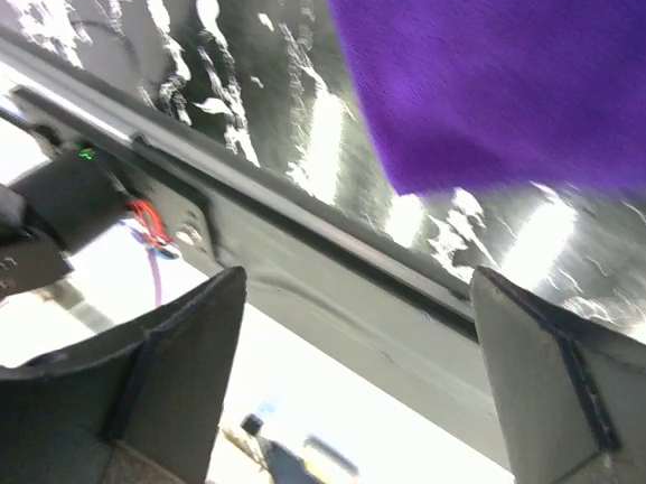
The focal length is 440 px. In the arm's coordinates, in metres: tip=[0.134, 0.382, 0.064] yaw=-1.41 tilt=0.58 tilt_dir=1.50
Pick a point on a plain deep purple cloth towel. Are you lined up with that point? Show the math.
Plain deep purple cloth towel: pixel (508, 64)
Going straight down, the gripper lands at: (426, 194)
Gap right in the image: about 0.024 m
Gap up in the image: about 0.064 m
Image right, in the arm's axes = (cos(yaw), sin(yaw)) = (cos(-1.41), sin(-1.41)) = (0.160, -0.987)
Image up, in the arm's axes = (-sin(yaw), cos(yaw)) = (0.987, 0.160)
Move = gap right * image right + gap up * image up = 0.024 * (0.160, -0.987) + 0.064 * (0.987, 0.160) = (0.067, -0.013) m
Goal = tip + move = (0.134, 0.382) + (0.067, -0.013) = (0.201, 0.369) m
Length of the move = sqrt(0.067^2 + (-0.013)^2) = 0.068 m
Lined up (within 0.02 m)? 0.068 >= 0.02, so no
